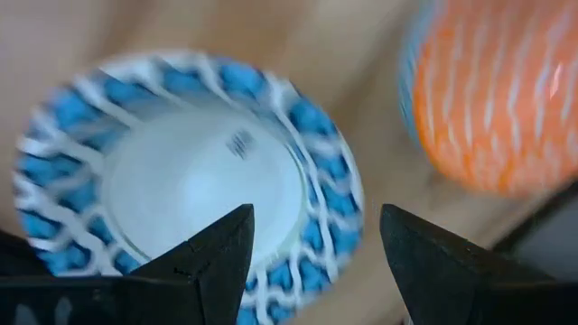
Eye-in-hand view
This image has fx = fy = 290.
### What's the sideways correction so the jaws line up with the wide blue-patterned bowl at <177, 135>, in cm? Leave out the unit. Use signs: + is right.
-8

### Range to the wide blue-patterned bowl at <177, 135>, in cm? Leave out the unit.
18

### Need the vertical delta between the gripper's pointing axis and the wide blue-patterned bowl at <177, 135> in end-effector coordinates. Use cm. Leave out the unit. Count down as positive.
-1

